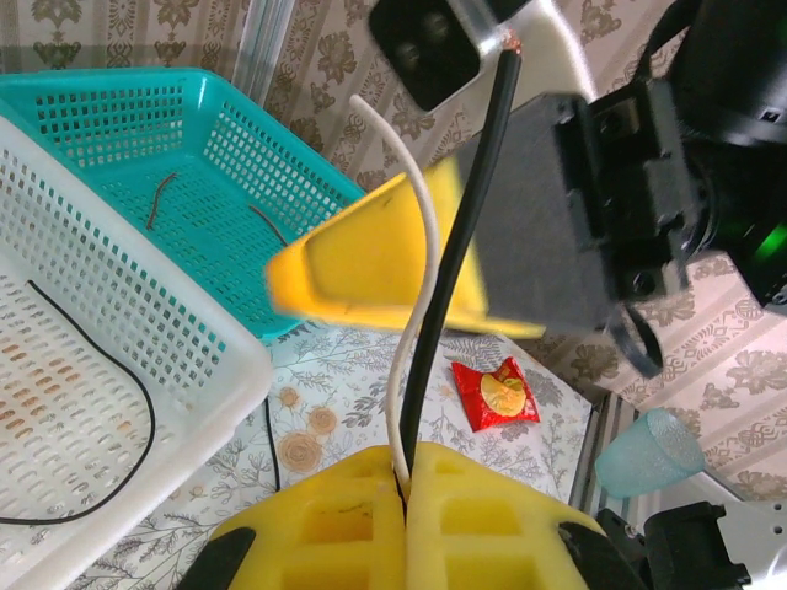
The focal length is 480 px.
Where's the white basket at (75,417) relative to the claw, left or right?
left
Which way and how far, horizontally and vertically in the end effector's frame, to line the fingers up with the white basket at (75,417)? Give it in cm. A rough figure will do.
left: 25 centimeters; down: 17 centimeters
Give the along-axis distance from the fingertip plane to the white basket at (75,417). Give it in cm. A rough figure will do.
about 21 centimeters
